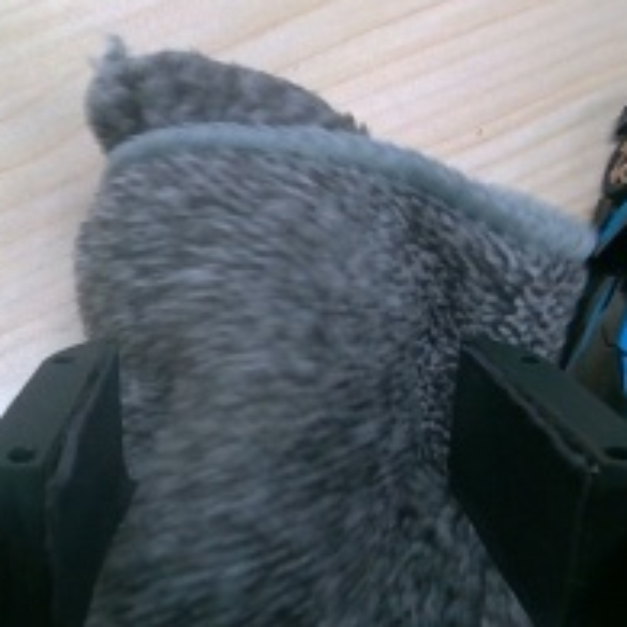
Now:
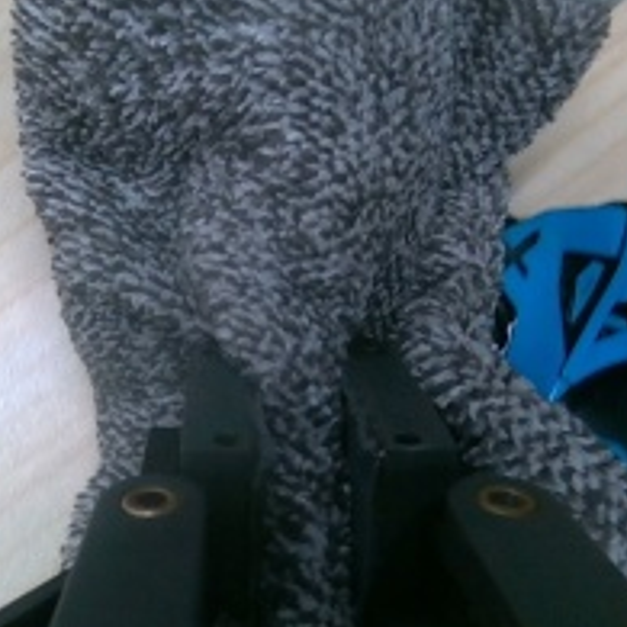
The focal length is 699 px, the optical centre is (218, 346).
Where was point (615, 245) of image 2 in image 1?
out of view
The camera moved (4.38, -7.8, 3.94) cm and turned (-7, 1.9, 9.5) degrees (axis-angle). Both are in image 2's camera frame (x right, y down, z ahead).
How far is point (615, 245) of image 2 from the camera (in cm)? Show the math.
In image 1: out of view, so can't triangulate
Depth by eye ≈ 11.8 cm
